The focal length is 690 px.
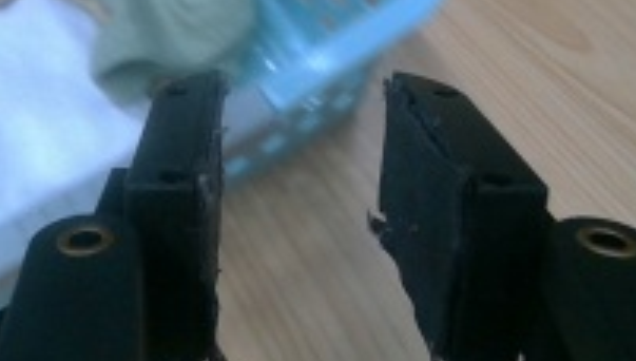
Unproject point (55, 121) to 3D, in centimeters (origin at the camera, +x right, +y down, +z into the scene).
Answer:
(-8.9, -2.0, 22.4)

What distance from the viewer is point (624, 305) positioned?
6.7 cm

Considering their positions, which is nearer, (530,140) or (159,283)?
(159,283)

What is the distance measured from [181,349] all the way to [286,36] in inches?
8.10

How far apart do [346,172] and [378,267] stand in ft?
0.118

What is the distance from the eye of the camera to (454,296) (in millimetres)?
82

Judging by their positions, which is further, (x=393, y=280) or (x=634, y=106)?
(x=634, y=106)

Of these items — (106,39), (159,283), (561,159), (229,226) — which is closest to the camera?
(159,283)

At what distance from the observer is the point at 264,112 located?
0.169 meters

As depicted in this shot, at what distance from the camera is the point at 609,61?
289 mm

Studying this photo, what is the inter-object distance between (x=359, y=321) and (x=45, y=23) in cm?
15.5

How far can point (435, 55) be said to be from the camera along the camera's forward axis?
0.921 ft

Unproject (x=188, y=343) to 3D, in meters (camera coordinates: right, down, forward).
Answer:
(-0.015, 0.019, 0.081)

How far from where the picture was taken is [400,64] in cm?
27.7

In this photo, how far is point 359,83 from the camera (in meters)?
0.237

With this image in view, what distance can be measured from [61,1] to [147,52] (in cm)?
6.5

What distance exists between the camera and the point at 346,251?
245 millimetres

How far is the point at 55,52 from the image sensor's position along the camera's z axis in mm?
239

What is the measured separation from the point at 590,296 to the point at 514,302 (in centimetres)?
1.4

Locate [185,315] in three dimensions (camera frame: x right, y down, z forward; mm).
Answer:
(-15, 15, 80)

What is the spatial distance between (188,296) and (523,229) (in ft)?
0.123

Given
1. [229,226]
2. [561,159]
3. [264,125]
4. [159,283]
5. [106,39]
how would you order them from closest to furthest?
1. [159,283]
2. [264,125]
3. [106,39]
4. [229,226]
5. [561,159]

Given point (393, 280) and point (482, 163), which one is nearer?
point (482, 163)
